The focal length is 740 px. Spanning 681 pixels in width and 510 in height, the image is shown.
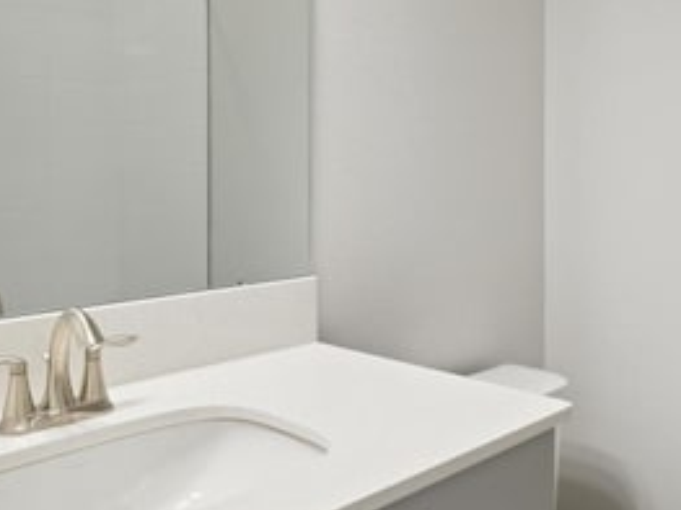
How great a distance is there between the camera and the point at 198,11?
124 cm

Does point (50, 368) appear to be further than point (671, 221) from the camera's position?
No

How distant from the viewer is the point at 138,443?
100 cm

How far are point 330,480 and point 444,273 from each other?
94cm

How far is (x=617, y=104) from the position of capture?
1.77m

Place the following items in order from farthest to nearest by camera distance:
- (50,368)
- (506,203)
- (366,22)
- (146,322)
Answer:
(506,203) > (366,22) > (146,322) > (50,368)

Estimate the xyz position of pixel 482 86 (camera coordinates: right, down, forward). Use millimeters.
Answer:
(342, -407, 1738)

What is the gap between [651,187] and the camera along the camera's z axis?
173 centimetres

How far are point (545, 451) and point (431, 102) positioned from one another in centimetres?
85

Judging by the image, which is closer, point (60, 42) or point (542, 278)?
point (60, 42)

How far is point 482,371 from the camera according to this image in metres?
1.78

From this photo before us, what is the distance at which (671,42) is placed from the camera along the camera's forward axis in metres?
1.65

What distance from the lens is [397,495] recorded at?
786 mm

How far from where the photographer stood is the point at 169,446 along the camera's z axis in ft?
3.38

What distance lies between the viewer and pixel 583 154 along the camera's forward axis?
1.85 m

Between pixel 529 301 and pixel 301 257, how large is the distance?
78 centimetres

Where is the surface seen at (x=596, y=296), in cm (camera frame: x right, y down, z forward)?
(64, 9, 187)

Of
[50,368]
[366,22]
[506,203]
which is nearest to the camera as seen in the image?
[50,368]

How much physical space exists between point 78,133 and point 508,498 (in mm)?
778

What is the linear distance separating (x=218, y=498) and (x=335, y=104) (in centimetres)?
76

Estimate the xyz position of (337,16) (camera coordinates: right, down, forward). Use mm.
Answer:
(-4, -472, 1421)

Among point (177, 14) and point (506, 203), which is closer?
point (177, 14)

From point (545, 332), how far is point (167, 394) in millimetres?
1190
